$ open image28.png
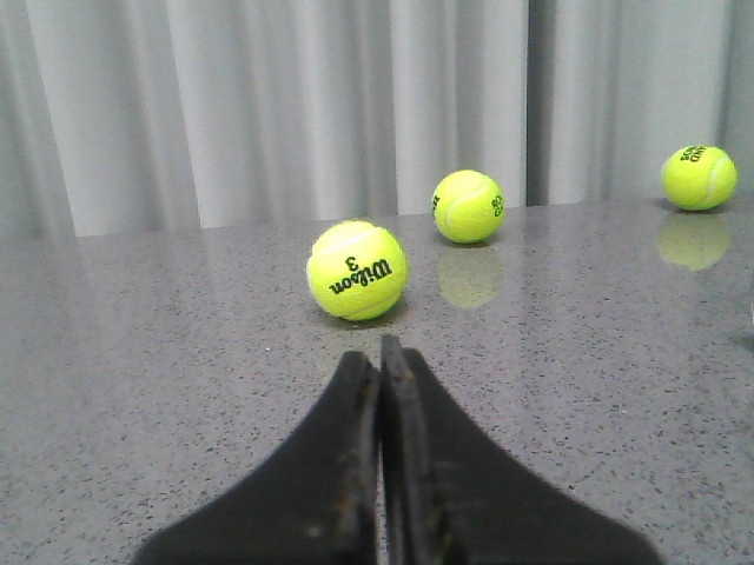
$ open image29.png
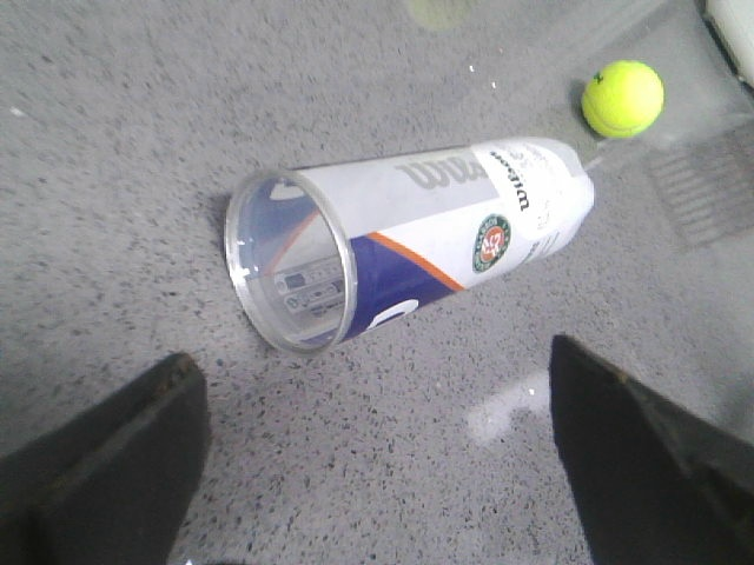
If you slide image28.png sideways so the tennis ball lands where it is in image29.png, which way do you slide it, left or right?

right

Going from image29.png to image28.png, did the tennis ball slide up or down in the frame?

down

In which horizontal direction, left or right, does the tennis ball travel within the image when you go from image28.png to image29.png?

right

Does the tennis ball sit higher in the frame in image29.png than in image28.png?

yes

